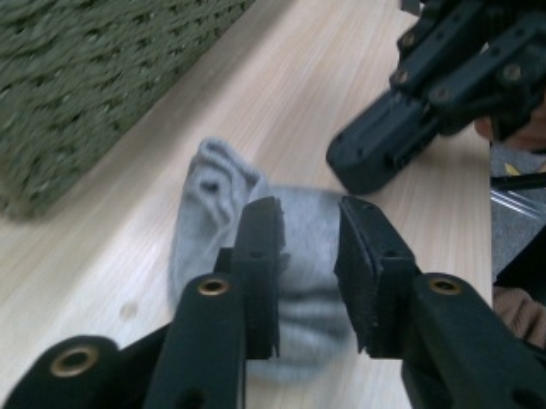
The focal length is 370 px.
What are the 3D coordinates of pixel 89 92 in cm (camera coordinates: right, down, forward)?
(-7.1, -4.3, 14.2)

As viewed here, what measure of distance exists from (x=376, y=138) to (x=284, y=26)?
0.591ft

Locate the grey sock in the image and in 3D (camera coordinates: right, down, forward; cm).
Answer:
[210,196], at (-2.5, -0.3, 15.0)

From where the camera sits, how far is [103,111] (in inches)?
6.17

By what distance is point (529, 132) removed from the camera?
177 millimetres

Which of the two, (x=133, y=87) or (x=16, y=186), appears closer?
(x=16, y=186)

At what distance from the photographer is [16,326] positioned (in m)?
0.12

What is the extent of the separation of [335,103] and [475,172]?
100 mm

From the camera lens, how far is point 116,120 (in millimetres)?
167

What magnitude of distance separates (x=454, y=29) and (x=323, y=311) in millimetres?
123

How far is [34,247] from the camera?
140mm

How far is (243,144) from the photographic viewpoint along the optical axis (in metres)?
0.20

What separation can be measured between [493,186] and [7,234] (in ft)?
4.57

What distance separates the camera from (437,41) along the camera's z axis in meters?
0.15

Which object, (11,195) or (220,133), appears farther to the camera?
(220,133)

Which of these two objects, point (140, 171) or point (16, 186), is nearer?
point (16, 186)

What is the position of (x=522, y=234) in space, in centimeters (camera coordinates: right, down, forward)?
(79.1, 9.4, 116.2)

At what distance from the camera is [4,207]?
137 mm
